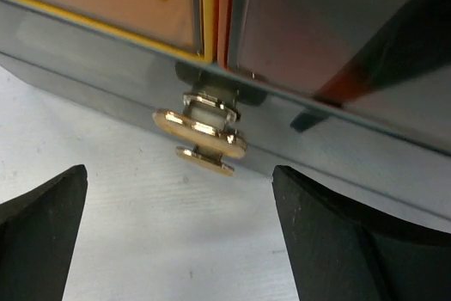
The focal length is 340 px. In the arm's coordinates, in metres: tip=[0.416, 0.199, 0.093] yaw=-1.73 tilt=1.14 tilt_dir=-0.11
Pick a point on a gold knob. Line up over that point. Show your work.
Gold knob: pixel (199, 132)
Where the gripper would land: (193, 197)
Gap right in the image ~ 0.011 m
Gap up in the image ~ 0.013 m
Image right, in the arm's axes = (cos(yaw), sin(yaw)) = (cos(-1.73), sin(-1.73)) = (-0.159, -0.987)
Image up, in the arm's axes = (-sin(yaw), cos(yaw)) = (0.987, -0.159)
Move = gap right * image right + gap up * image up = 0.011 * (-0.159, -0.987) + 0.013 * (0.987, -0.159) = (0.011, -0.013) m
Target = tip + move = (0.416, 0.199) + (0.011, -0.013) = (0.427, 0.186) m
Distance to move = sqrt(0.011**2 + (-0.013)**2) = 0.017 m
Lined up before the move (within 0.02 m)? 0.017 < 0.02, so yes
